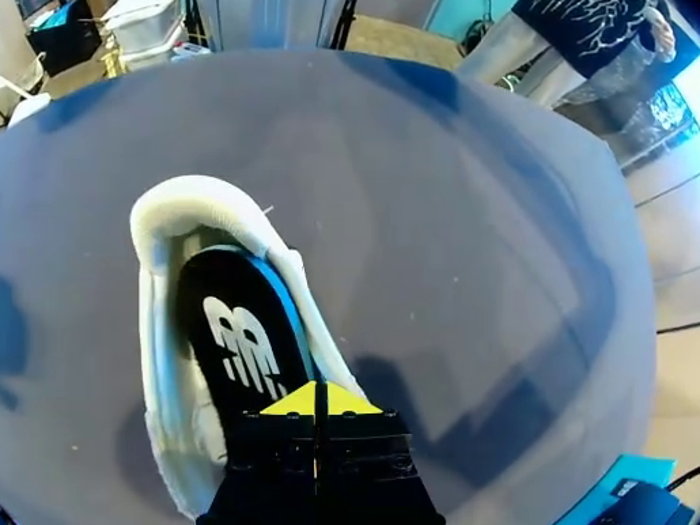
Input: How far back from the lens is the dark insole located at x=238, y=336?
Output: It's 10.7 cm away.
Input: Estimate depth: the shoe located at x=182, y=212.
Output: It's roughly 8.0 cm from the lens.
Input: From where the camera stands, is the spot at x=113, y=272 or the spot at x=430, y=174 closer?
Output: The spot at x=113, y=272.
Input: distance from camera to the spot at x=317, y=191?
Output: I'd estimate 21.8 cm.
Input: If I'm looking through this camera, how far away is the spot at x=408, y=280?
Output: Roughly 21.6 cm from the viewpoint.
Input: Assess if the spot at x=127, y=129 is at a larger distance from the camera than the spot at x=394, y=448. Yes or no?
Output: yes
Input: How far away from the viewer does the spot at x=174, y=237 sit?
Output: About 8.7 cm.
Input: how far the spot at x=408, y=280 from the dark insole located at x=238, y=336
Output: roughly 14.2 cm
